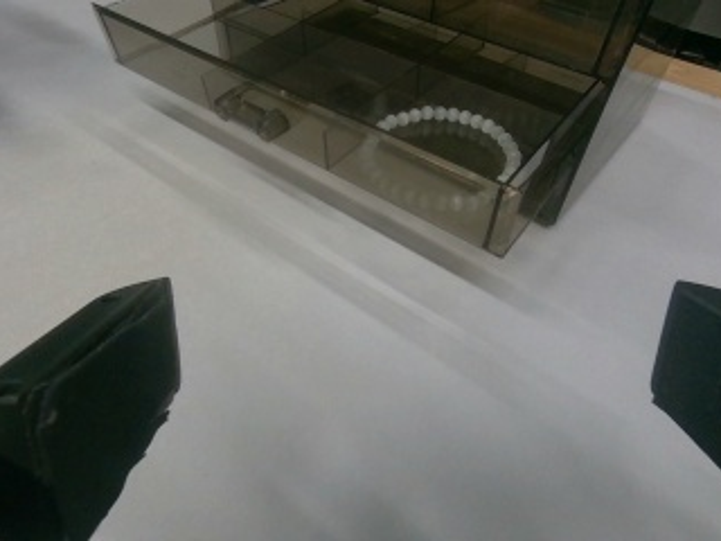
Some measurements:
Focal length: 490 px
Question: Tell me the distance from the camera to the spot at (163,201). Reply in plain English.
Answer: I'd estimate 23 cm.

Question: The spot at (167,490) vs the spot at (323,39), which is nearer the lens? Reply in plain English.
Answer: The spot at (167,490), it seems.

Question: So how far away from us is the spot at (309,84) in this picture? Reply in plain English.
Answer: About 28 cm from the camera.

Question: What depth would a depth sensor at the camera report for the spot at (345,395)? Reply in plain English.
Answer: 17 cm.

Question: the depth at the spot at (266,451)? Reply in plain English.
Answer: Estimated at 15 cm.

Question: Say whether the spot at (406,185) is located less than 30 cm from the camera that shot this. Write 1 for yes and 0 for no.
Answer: 1

